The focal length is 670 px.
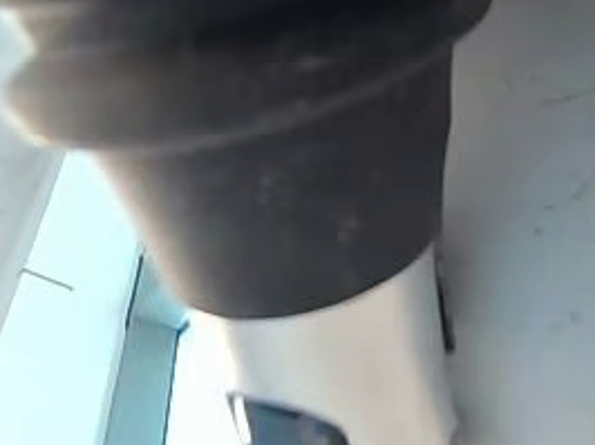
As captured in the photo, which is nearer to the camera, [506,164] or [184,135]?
[184,135]

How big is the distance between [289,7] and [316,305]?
2.9 cm

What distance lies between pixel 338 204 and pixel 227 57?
1.7 cm

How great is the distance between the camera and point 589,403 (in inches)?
2.91

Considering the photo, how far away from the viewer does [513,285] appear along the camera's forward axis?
75mm

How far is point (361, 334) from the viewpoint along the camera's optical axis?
2.65 inches

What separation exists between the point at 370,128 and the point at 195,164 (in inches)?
0.56

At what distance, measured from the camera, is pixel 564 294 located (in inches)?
2.86

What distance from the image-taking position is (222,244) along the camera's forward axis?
0.200ft

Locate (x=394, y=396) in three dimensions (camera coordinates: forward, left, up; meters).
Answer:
(0.073, -0.010, -0.018)

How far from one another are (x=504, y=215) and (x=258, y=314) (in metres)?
0.030

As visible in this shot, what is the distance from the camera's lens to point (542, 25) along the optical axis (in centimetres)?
7.4

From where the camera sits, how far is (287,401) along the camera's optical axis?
0.238ft

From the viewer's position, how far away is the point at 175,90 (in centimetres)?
5.1

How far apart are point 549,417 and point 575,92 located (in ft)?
0.121

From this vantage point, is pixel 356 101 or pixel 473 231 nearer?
pixel 356 101

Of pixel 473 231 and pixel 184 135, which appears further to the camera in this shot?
pixel 473 231

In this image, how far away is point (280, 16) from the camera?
1.93 inches

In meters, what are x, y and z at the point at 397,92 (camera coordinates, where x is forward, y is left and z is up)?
(0.054, -0.008, 0.011)

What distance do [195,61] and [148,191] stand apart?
0.55 inches

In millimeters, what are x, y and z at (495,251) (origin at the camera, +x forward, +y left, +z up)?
(76, -23, -3)
